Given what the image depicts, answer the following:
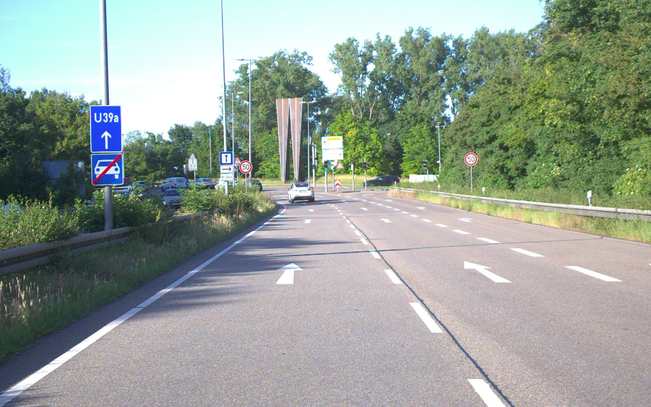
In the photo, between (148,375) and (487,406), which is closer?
(487,406)

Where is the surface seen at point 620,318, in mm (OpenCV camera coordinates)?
(3424, 1320, 13558)

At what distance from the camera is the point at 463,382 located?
9202 millimetres

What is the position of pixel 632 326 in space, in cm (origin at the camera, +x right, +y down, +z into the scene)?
(335, 134, 1276)

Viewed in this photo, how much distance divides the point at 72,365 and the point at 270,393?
7.24 feet

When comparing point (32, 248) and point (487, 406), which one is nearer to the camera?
point (487, 406)

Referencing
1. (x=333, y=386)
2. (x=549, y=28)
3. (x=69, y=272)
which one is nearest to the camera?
(x=333, y=386)

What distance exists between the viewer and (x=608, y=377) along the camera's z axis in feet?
31.2

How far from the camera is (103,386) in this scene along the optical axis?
8.99m

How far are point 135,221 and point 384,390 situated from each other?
14.8 metres

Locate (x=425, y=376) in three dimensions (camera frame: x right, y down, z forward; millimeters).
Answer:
(814, 1398, 9489)

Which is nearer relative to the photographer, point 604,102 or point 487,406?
point 487,406

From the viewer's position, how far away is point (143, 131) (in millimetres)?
22468

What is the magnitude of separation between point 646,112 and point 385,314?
32135mm

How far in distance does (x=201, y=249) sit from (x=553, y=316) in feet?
43.8

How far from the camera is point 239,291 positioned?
17061 mm

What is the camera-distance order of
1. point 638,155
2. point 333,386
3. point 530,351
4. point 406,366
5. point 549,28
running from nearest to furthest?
point 333,386 < point 406,366 < point 530,351 < point 638,155 < point 549,28

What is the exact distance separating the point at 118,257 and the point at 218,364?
9.20m

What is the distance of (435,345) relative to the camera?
37.5 ft

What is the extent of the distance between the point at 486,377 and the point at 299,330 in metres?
3.40

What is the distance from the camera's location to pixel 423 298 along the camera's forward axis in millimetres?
16037

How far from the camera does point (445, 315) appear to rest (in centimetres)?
1395

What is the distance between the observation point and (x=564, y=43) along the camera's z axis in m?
54.7
